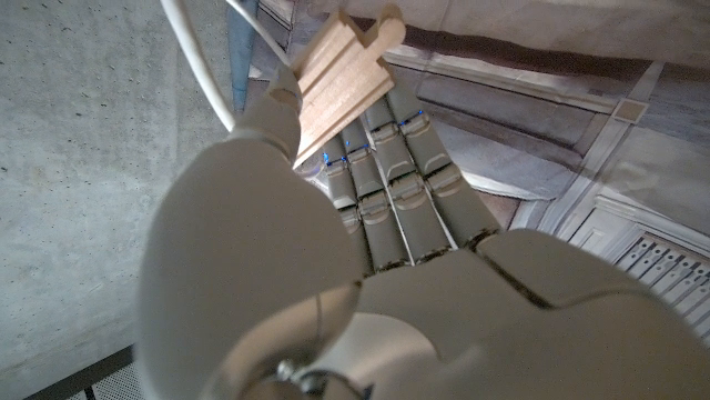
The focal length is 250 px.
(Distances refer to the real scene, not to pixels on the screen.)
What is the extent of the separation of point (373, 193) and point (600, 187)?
1.357ft

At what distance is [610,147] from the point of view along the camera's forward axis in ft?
1.119

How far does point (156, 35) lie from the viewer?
0.676 metres

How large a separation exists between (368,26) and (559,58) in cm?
36.9

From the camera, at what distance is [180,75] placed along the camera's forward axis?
2.485 ft

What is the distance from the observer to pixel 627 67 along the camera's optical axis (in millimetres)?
332

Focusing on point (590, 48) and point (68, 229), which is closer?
point (590, 48)

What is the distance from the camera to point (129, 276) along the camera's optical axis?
0.937 meters

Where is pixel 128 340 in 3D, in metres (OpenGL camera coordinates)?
(-0.961, -0.534, -1.071)

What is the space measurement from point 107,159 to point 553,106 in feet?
3.529

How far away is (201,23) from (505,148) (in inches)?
34.24

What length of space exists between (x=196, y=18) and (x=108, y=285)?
0.893m

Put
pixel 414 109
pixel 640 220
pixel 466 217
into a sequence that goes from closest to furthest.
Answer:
pixel 466 217 → pixel 414 109 → pixel 640 220

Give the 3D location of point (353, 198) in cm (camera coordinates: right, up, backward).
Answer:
(0.2, 0.4, -12.4)

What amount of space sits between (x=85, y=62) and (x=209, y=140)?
352 mm

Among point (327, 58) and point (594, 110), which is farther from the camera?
point (594, 110)

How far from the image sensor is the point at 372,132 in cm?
12.6

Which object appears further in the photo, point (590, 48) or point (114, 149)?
point (114, 149)

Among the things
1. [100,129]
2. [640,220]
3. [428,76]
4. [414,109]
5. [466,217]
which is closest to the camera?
[466,217]

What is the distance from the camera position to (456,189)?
101 mm

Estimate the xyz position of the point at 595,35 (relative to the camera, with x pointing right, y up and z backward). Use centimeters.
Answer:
(35.0, 22.4, -35.2)

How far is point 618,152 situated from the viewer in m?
0.337

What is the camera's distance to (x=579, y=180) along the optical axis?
0.361 m
